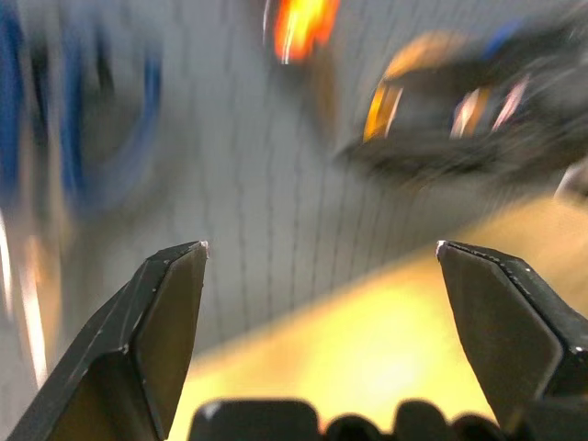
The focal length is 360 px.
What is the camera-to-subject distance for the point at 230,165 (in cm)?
23.3

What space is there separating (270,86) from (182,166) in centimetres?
7.2

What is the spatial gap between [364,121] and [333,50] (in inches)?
2.54

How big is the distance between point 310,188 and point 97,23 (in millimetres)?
172

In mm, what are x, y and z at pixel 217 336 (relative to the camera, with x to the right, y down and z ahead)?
(-66, 99, 312)

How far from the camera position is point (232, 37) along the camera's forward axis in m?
0.19

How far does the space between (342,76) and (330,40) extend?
0.03 meters

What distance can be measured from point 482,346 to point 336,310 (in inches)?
10.73

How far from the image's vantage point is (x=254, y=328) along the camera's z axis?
325 mm

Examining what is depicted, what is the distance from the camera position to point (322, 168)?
0.28 meters

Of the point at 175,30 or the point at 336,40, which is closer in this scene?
the point at 175,30

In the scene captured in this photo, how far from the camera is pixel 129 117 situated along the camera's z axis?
182 mm

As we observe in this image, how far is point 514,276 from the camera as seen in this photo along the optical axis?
75 mm

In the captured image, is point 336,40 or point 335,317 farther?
point 335,317

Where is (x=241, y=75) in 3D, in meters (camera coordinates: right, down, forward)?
(-0.030, -0.084, 0.206)

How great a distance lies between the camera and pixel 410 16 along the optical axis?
25.4cm

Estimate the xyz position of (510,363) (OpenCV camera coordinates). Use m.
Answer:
(0.044, 0.029, 0.073)

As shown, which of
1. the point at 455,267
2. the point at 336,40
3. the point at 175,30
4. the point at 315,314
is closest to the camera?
the point at 455,267

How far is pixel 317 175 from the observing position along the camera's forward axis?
281 millimetres

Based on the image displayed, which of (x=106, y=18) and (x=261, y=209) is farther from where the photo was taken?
(x=261, y=209)

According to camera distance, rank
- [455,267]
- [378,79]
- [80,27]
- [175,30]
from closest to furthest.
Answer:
[455,267] → [80,27] → [175,30] → [378,79]

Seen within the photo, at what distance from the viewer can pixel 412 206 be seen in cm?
38.9

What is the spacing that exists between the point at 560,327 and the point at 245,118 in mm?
194
